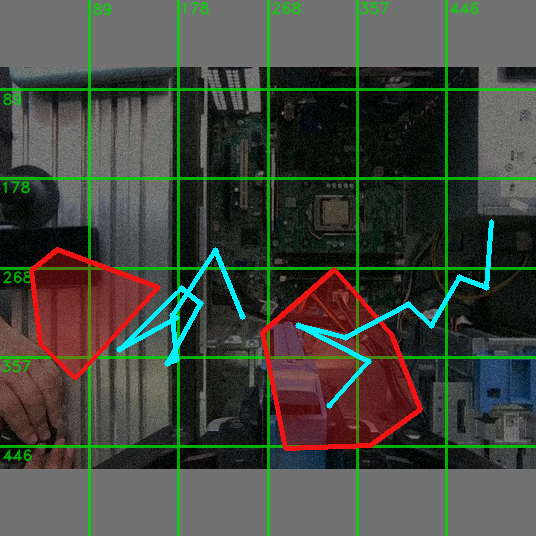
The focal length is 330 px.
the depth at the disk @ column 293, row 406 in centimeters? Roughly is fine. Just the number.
13
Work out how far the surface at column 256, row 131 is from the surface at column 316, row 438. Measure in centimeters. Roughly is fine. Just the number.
39
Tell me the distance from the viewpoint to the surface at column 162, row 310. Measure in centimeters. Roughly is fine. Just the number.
44
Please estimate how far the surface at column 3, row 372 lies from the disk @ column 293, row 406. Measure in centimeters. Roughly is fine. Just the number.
42
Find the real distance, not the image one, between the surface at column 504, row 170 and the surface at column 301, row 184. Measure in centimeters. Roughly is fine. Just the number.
21
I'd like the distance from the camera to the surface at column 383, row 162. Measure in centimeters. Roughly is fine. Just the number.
42
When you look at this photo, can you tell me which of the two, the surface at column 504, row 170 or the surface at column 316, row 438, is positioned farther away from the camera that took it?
surface at column 504, row 170
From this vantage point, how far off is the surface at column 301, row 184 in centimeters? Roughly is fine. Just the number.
42
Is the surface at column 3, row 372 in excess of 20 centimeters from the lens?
yes
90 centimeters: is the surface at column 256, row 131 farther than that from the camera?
no
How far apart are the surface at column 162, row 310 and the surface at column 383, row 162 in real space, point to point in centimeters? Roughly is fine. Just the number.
35
